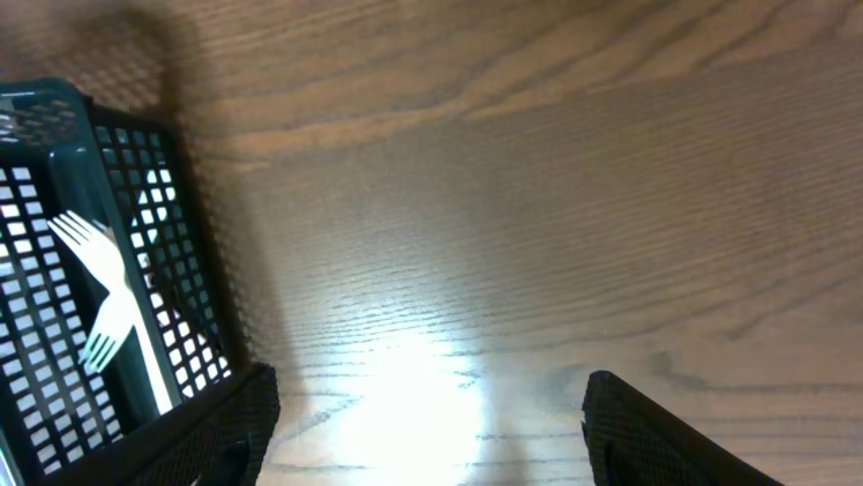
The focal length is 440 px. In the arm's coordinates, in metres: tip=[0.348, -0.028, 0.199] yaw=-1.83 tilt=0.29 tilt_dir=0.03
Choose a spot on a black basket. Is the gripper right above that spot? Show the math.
Black basket: at (105, 182)
Going straight down, the gripper lands at: (456, 246)
Offset right in the image ≈ -0.184 m
Offset up in the image ≈ 0.044 m
Image right, in the arm's axes = (cos(yaw), sin(yaw)) = (cos(-1.83), sin(-1.83)) = (-0.256, -0.967)
Image up, in the arm's axes = (-sin(yaw), cos(yaw)) = (0.967, -0.256)
Move = offset right · image right + offset up · image up = -0.184 · (-0.256, -0.967) + 0.044 · (0.967, -0.256) = (0.090, 0.167) m
Target = tip + move = (0.348, -0.028) + (0.090, 0.167) = (0.438, 0.139) m
Length of the move = √(0.090² + 0.167²) = 0.190 m
Lined up (within 0.02 m)? 0.190 ≥ 0.02, so no
